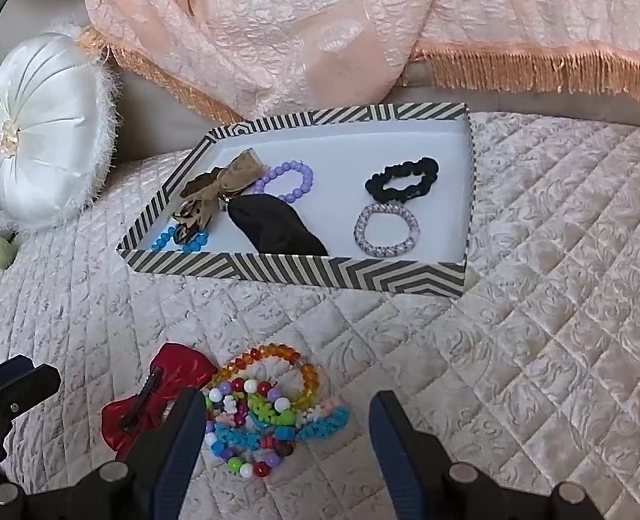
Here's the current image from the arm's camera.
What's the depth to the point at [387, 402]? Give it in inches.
Approximately 4.1 in.
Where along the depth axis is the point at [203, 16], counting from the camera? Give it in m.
I'd estimate 0.446 m.
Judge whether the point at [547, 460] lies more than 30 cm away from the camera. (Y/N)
N
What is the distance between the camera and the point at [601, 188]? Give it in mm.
Roughly 282 mm from the viewpoint.
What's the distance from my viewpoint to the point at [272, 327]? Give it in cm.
28.3 cm, roughly.
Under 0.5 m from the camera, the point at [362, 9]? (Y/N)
Y
